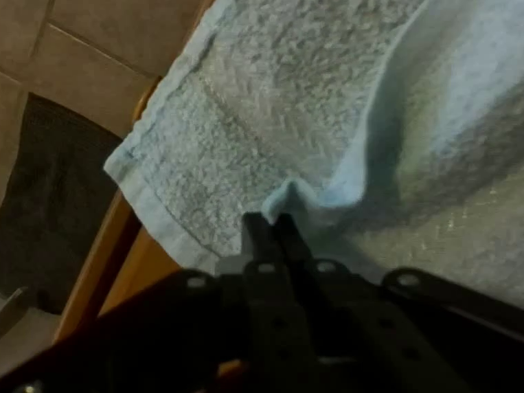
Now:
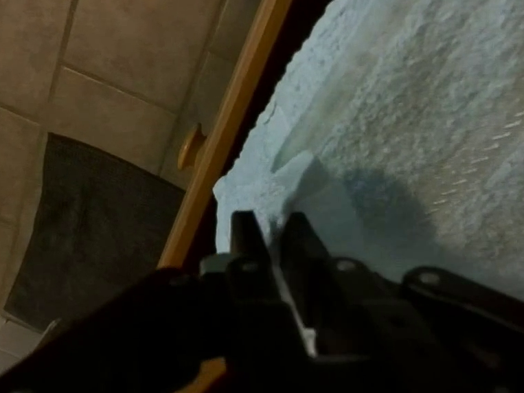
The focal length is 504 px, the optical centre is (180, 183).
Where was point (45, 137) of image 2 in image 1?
[25, 97]
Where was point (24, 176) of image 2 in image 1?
[0, 137]
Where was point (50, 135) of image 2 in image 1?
[30, 95]
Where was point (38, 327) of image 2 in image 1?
[3, 293]
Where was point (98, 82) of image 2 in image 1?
[84, 44]
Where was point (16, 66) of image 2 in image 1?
[0, 19]
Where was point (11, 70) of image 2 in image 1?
out of view
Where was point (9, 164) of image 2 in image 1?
out of view
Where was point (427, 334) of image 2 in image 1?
on the gripper
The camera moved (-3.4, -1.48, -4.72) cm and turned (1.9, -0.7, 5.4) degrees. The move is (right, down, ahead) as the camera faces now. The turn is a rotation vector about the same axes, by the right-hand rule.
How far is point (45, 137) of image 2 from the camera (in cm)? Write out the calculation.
Match in image 1: (25, 97)
Lens distortion: small
Corrected for the turn = (25, 97) rotated by (-1.9, 0.7, -5.4) degrees = (26, 129)
Shift in x = 26 - 45 = -19 px
Pixels from centre = 26 - 180 = -154 px
Depth = (focal length · move right - pixels from centre · move ahead) / shift = (504 · (-3.4) - (-154) · (-4.72)) / (-19) = (-1713.6 - 726.88) / (-19) = -2440.48 / (-19) = 128.4 cm
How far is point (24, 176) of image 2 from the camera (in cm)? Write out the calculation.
Match in image 1: (0, 137)
Lens distortion: small
Corrected for the turn = (0, 137) rotated by (-1.9, 0.7, -5.4) degrees = (5, 171)
Shift in x = 5 - 24 = -19 px
Pixels from centre = 5 - 180 = -175 px
Depth = (focal length · move right - pixels from centre · move ahead) / shift = (504 · (-3.4) - (-175) · (-4.72)) / (-19) = (-1713.6 - 826) / (-19) = -2539.6 / (-19) = 133.7 cm
